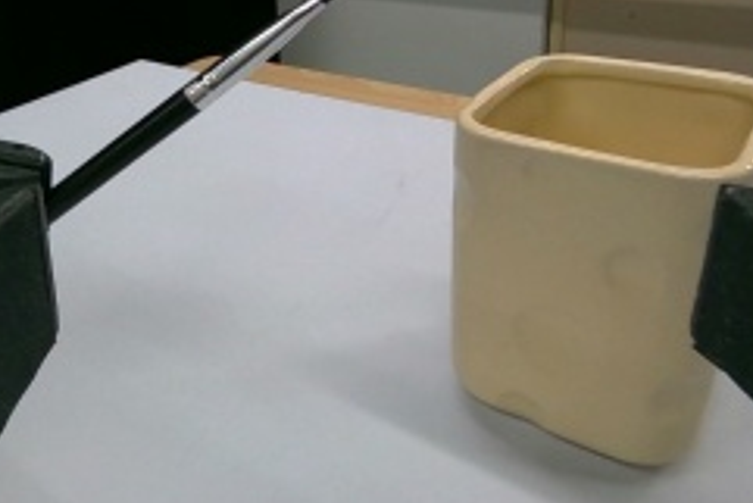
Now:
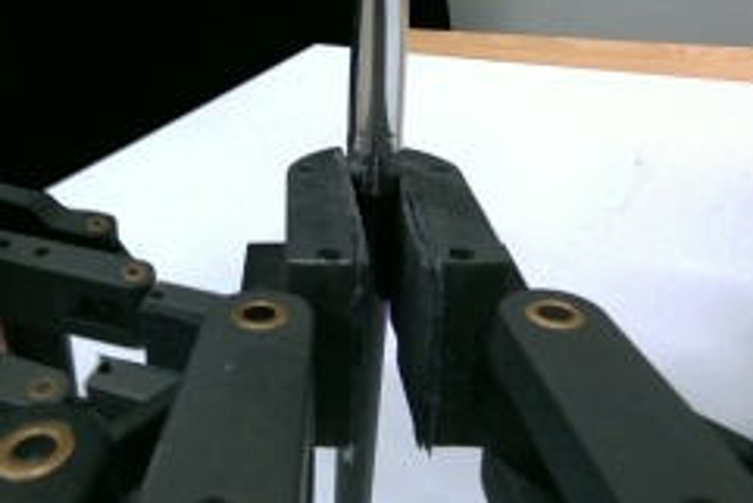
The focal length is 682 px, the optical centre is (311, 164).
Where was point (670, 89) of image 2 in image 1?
[435, 128]
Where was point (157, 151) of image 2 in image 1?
out of view
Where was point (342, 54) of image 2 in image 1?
[162, 72]
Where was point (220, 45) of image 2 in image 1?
[45, 52]
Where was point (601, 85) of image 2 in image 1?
[383, 121]
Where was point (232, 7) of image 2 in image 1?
[62, 15]
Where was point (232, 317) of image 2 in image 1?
moved
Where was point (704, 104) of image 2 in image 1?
hidden
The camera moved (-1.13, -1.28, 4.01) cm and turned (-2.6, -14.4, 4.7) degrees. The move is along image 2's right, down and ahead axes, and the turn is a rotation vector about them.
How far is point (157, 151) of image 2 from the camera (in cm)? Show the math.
Same point in image 1: out of view, so can't triangulate
Estimated depth ≈ 51.5 cm
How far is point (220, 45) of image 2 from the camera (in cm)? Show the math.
Same point in image 1: (45, 52)
Lens distortion: small
Corrected for the turn = (45, 52) rotated by (2.6, 14.4, -4.7) degrees = (218, 42)
Parallax in y = 42 − 45 = -3 px, too small to triangulate
Estimated depth ≈ 146.0 cm
